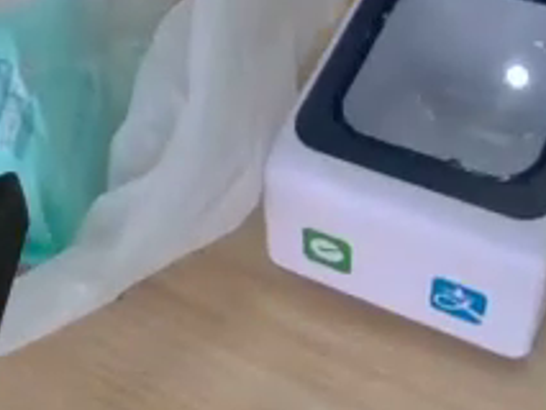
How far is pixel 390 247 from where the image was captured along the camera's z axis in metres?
0.255

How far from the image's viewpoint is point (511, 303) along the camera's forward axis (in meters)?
0.246

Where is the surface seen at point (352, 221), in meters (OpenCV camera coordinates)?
(0.024, 0.005, 0.256)

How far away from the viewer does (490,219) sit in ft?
0.783

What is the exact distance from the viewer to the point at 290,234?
10.79 inches

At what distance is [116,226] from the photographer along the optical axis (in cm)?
24.8

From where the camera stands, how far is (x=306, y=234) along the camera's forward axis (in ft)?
0.885

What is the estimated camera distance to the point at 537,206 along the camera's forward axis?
9.46 inches

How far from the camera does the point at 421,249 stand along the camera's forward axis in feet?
0.820

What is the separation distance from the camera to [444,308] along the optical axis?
0.261 meters
